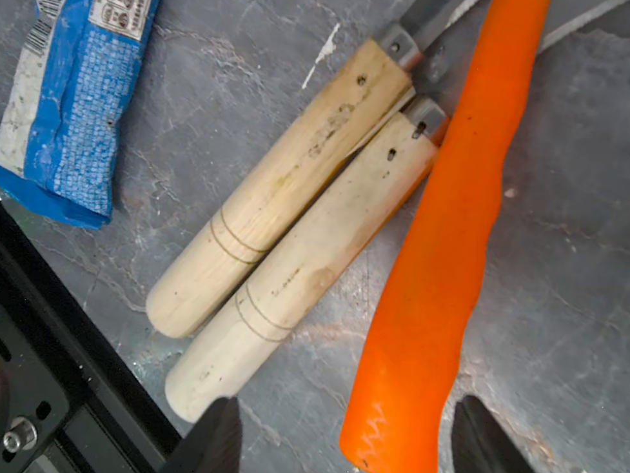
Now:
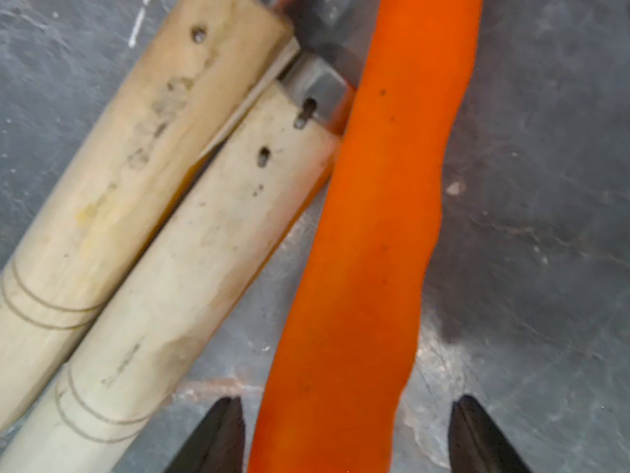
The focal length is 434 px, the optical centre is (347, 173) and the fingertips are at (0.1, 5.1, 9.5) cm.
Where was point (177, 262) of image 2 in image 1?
[329, 217]
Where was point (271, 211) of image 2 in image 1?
[392, 189]
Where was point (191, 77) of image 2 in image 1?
[353, 104]
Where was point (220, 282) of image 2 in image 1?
[354, 233]
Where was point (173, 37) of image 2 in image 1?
[345, 81]
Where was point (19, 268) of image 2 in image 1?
[225, 216]
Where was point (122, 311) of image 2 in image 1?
[289, 247]
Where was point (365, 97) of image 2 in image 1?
[457, 123]
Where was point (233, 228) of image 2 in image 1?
[368, 197]
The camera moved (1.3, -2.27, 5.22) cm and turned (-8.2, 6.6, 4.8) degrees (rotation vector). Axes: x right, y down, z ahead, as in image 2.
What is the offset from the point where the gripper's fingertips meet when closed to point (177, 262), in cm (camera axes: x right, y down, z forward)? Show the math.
Match in image 1: (329, 217)
Lens distortion: small
Without the rotation = (329, 217) rotated by (8.2, -6.6, -4.8) degrees = (280, 158)
Disparity in y = 158 - 262 = -104 px
Pixels from centre = 158 - 173 = -15 px
Depth = (focal length × move down - pixels from centre × move ahead) / disparity = (434 × (-2.27) - (-15) × 5.22) / (-104) = (-985.18 - (-78.3)) / (-104) = -906.88 / (-104) = 8.7 cm
Right of the camera = (x - centre x) × depth / focal length = (177 - 347) × 8.7 / 434 = -3.4 cm
Down from the camera = (y - centre y) × depth / focal length = (262 - 173) × 8.7 / 434 = 1.8 cm
Offset = (right, down, depth) - fingertips = (-3.4, 1.8, 8.7) - (0.1, 5.1, 9.5) = (-3.5, -3.3, -0.8) cm
Between the fingers? no
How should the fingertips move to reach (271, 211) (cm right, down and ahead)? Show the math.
Match in image 1: (392, 189)
Lens distortion: small
Without the rotation = (392, 189) rotated by (8.2, -6.6, -4.8) degrees = (340, 125)
Disparity in y = 125 - 211 = -86 px
Pixels from centre = 125 - 173 = -48 px
Depth = (focal length × move down - pixels from centre × move ahead) / disparity = (434 × (-2.27) - (-48) × 5.22) / (-86) = (-985.18 - (-250.56)) / (-86) = -734.62 / (-86) = 8.5 cm
Right of the camera = (x - centre x) × depth / focal length = (271 - 347) × 8.5 / 434 = -1.5 cm
Down from the camera = (y - centre y) × depth / focal length = (211 - 173) × 8.5 / 434 = 0.7 cm
Offset = (right, down, depth) - fingertips = (-1.5, 0.7, 8.5) - (0.1, 5.1, 9.5) = (-1.6, -4.4, -1.0) cm
Between the fingers? no
